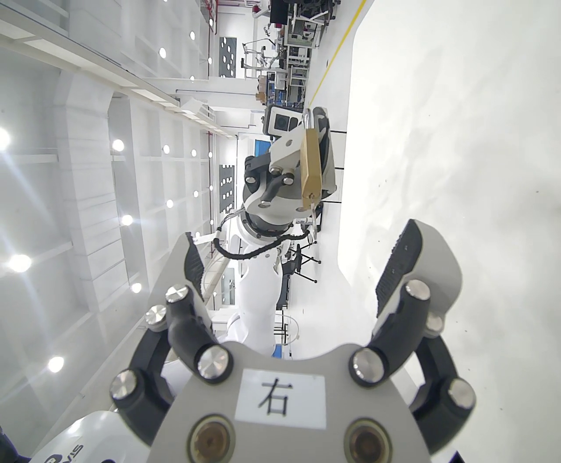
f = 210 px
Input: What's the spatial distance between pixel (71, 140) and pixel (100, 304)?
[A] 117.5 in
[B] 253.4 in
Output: [A] 117.5 in
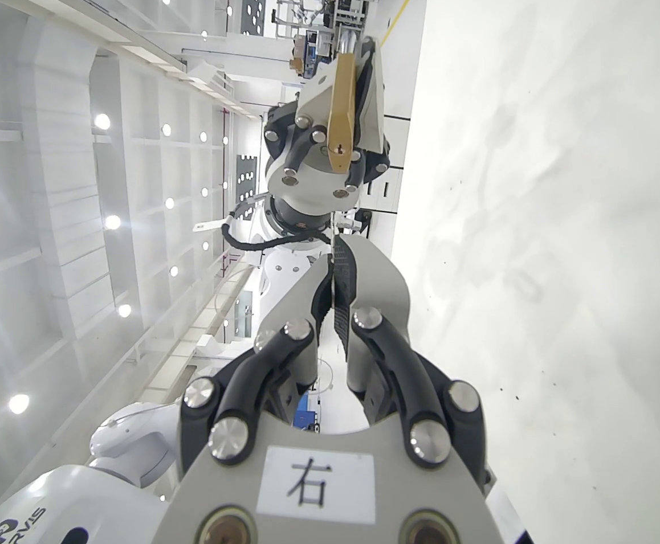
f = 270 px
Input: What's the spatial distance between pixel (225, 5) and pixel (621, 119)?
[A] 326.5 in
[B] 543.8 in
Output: [A] 326.5 in
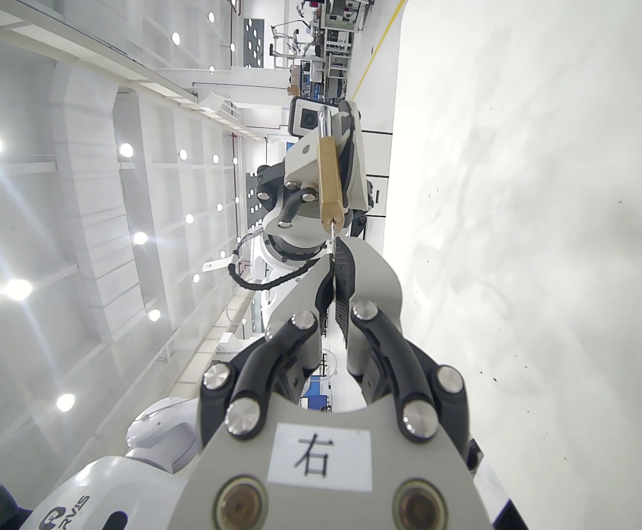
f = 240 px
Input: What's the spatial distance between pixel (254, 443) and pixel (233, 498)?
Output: 0.5 in
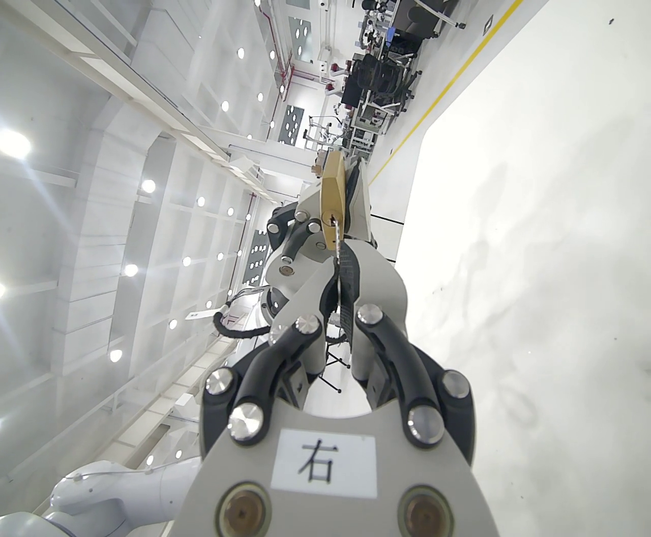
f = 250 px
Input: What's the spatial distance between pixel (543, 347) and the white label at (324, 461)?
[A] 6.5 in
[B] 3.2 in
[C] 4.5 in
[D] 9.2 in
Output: [D] 9.2 in
